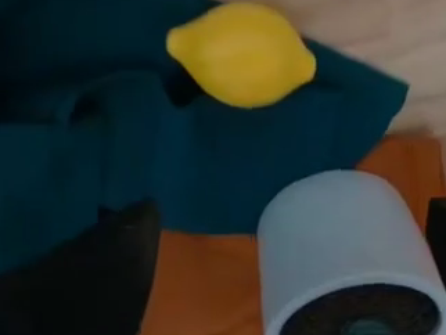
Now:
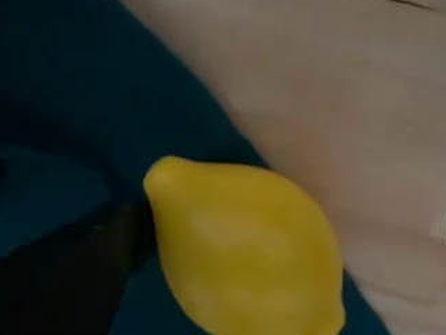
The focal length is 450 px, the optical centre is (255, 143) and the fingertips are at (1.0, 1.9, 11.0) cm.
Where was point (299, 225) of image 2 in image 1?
[262, 23]
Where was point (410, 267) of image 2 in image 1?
[358, 17]
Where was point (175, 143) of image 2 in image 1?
[170, 23]
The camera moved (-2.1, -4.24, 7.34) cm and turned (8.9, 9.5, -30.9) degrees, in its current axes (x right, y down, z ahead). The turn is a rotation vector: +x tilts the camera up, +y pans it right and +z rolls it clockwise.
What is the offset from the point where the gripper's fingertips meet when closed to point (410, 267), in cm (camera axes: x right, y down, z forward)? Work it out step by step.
Match in image 1: (358, 17)
Lens distortion: small
Corrected for the turn = (358, 17) rotated by (-8.9, -9.5, 30.9) degrees = (313, 137)
Parallax in y = 137 - 267 = -130 px
Pixels from centre = 137 - 143 = -6 px
Depth = (focal length * move down - pixels from centre * move ahead) / parallax = (450 * (-4.24) - (-6) * 7.34) / (-130) = (-1908 - (-44.04)) / (-130) = -1863.96 / (-130) = 14.3 cm
Right of the camera = (x - centre x) * depth / focal length = (410 - 255) * 14.3 / 450 = 4.9 cm
Down from the camera = (y - centre y) * depth / focal length = (267 - 143) * 14.3 / 450 = 3.9 cm
Offset = (right, down, depth) - fingertips = (4.9, 3.9, 14.3) - (1.0, 1.9, 11.0) = (3.9, 2.0, 3.3) cm
Between the fingers? no
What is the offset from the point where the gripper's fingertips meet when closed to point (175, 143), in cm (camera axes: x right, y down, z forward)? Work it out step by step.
Match in image 1: (170, 23)
Lens distortion: small
Corrected for the turn = (170, 23) rotated by (-8.9, -9.5, 30.9) degrees = (154, 44)
Parallax in y = 44 - 143 = -99 px
Pixels from centre = 44 - 143 = -99 px
Depth = (focal length * move down - pixels from centre * move ahead) / parallax = (450 * (-4.24) - (-99) * 7.34) / (-99) = (-1908 - (-726.66)) / (-99) = -1181.34 / (-99) = 11.9 cm
Right of the camera = (x - centre x) * depth / focal length = (175 - 255) * 11.9 / 450 = -2.1 cm
Down from the camera = (y - centre y) * depth / focal length = (143 - 143) * 11.9 / 450 = 0.0 cm
Offset = (right, down, depth) - fingertips = (-2.1, 0.0, 11.9) - (1.0, 1.9, 11.0) = (-3.1, -1.9, 0.9) cm
Between the fingers? no
